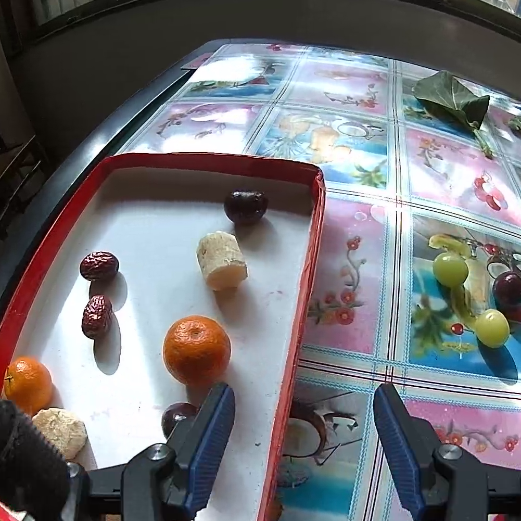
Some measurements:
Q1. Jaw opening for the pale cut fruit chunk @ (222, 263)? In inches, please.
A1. My estimate is 1.1in.

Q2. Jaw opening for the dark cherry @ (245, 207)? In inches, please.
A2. My estimate is 1.2in.

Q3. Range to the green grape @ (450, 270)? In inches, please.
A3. Maybe 7.9in.

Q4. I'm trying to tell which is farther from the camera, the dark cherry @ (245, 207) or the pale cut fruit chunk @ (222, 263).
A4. The dark cherry, I'd say.

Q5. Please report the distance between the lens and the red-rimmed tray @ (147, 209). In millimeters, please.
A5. About 232mm.

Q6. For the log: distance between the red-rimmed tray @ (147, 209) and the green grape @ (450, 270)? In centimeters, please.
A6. It's about 23.7cm.

